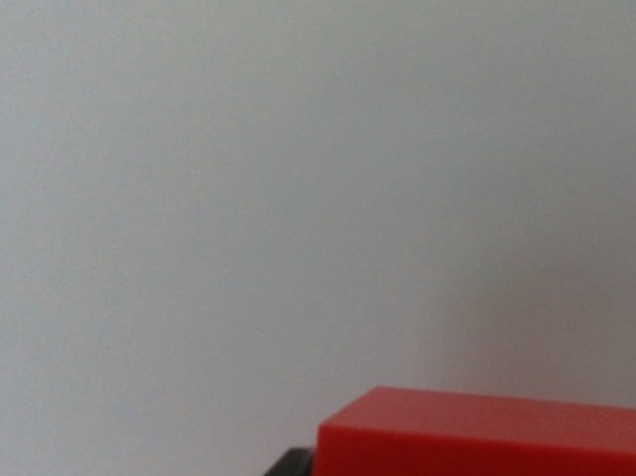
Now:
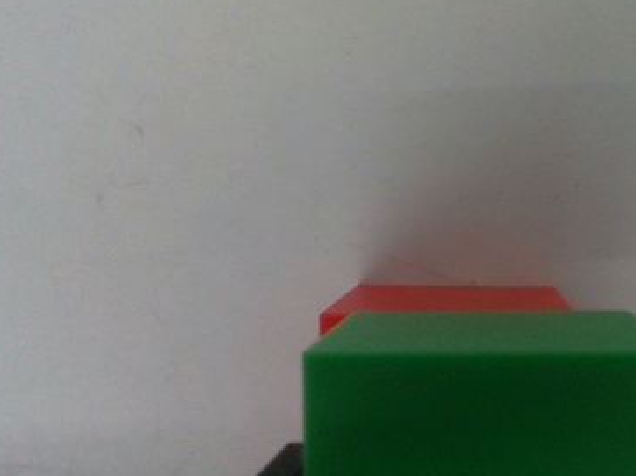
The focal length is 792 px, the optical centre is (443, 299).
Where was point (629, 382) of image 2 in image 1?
moved
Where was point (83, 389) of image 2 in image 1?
out of view
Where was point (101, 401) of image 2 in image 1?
out of view
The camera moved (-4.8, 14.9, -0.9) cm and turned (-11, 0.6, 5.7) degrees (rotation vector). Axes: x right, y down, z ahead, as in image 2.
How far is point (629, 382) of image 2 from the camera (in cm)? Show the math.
In image 1: it moved, so can't triangulate
Depth by eye: about 9.6 cm
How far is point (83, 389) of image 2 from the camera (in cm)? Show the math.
In image 1: out of view, so can't triangulate
Depth by eye: about 19.7 cm
